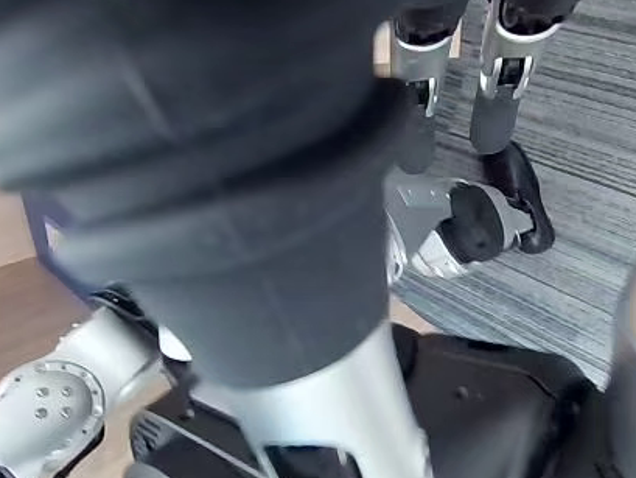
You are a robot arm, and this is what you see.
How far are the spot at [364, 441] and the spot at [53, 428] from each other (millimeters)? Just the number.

260

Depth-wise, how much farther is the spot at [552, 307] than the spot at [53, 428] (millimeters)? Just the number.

472

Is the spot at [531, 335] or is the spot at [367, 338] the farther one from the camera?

spot at [531, 335]

